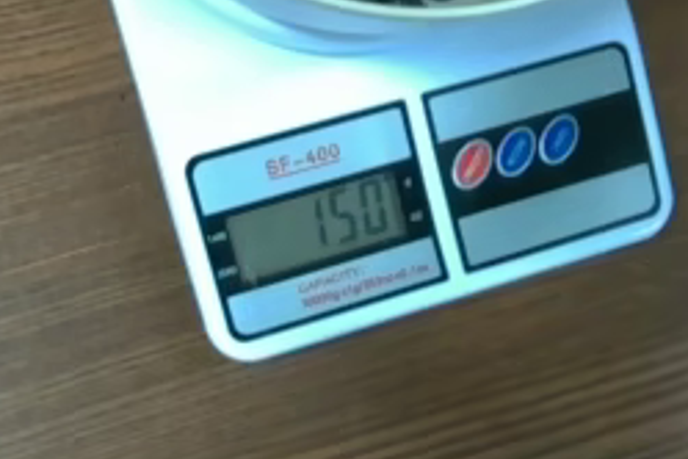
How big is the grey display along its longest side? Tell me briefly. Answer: Around 2.0 inches long.
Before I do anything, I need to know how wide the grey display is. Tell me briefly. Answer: That'd be about 0.8 inches.
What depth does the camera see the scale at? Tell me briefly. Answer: Somewhere near 10.4 inches.
